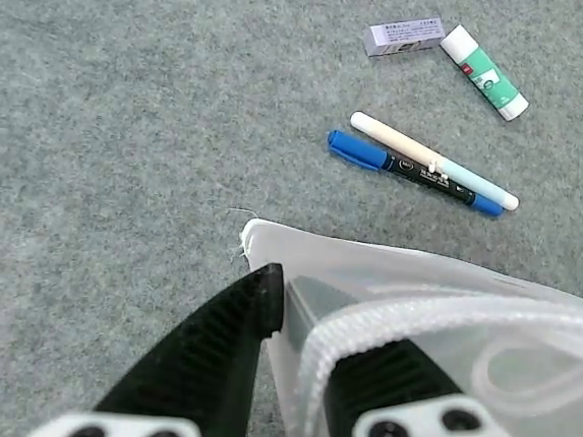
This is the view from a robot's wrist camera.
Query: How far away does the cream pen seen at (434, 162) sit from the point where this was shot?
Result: 29.8 centimetres
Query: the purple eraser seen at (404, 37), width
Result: 1.9 centimetres
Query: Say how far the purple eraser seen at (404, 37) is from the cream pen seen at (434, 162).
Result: 8.5 centimetres
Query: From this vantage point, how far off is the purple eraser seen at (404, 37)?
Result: 30.3 centimetres
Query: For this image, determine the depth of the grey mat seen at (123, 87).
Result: 25.4 centimetres
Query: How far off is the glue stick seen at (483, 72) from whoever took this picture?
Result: 31.4 centimetres
